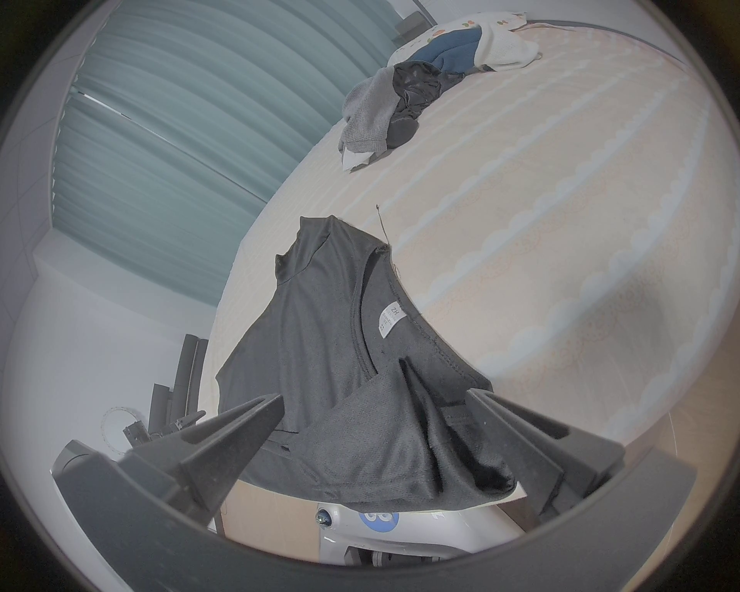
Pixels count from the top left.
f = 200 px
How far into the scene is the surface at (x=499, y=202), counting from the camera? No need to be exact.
15 centimetres
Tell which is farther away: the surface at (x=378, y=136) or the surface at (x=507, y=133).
the surface at (x=378, y=136)
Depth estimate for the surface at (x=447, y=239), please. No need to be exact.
18 centimetres
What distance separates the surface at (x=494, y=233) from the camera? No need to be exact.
15 centimetres
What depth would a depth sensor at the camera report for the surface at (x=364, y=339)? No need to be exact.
20 centimetres
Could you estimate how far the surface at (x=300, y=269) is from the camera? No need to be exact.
35 centimetres
